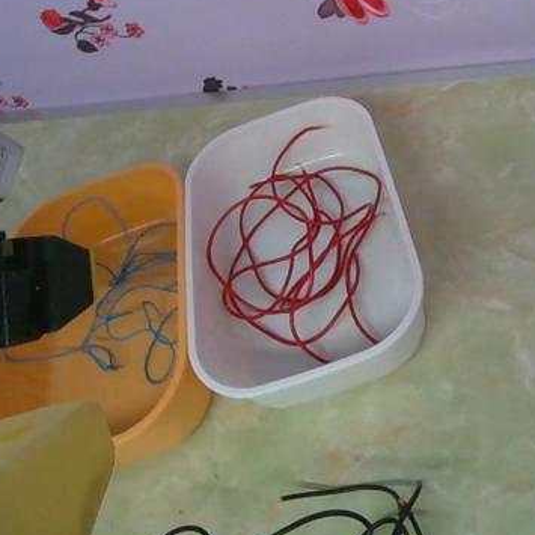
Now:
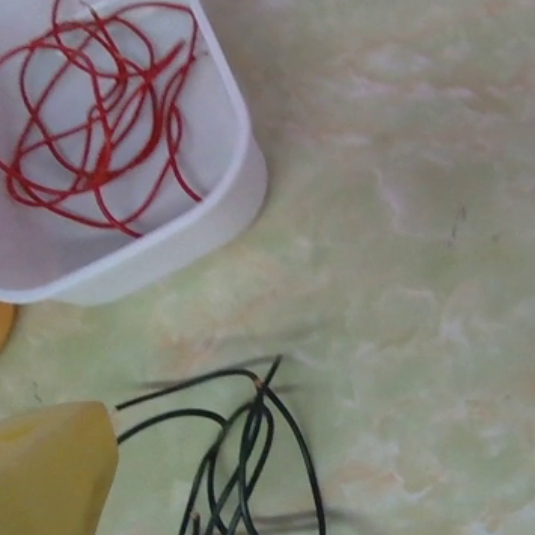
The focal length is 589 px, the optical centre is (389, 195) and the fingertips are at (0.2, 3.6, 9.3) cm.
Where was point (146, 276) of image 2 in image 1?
[321, 392]
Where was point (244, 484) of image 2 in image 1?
out of view
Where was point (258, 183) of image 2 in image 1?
[418, 329]
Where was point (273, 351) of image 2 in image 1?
[411, 476]
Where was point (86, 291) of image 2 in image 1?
[274, 397]
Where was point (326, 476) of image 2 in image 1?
out of view
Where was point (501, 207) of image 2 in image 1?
out of view
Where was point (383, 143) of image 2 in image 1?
[523, 311]
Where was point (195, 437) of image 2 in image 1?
out of view
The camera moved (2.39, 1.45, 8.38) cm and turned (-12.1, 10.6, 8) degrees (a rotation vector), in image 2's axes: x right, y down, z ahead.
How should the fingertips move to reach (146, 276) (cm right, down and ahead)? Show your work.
Same point in image 1: (321, 392)
Lens distortion: small
With the camera's turn undone = (321, 392) rotated by (12.1, -10.6, -8) degrees = (233, 280)
Disparity in x = 233 - 146 = 87 px
Pixels from centre = 233 - 389 = -156 px
Depth = (focal length * move right - pixels from centre * move ahead) / disparity = (589 * 2.39 - (-156) * 8.38) / 87 = (1407.71 - (-1307.28)) / 87 = 2714.99 / 87 = 31.2 cm
Right of the camera = (x - centre x) * depth / focal length = (146 - 389) * 31.2 / 589 = -12.9 cm
Down from the camera = (y - centre y) * depth / focal length = (276 - 195) * 31.2 / 589 = 4.3 cm
From the fingertips = (right, down, depth) - fingertips = (-12.9, 4.3, 31.2) - (0.2, 3.6, 9.3) = (-13.1, 0.7, 21.9) cm
Between the fingers? no
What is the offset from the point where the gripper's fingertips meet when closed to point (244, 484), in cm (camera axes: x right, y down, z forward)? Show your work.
Same point in image 1: out of view, so can't triangulate
Depth by eye ≈ 27.5 cm
Right of the camera = (x - centre x) * depth / focal length = (244 - 389) * 27.5 / 589 = -6.8 cm
Down from the camera = (y - centre y) * depth / focal length = (484 - 195) * 27.5 / 589 = 13.5 cm
From the fingertips = (right, down, depth) - fingertips = (-6.8, 13.5, 27.5) - (0.2, 3.6, 9.3) = (-7.0, 9.9, 18.2) cm
Between the fingers? no
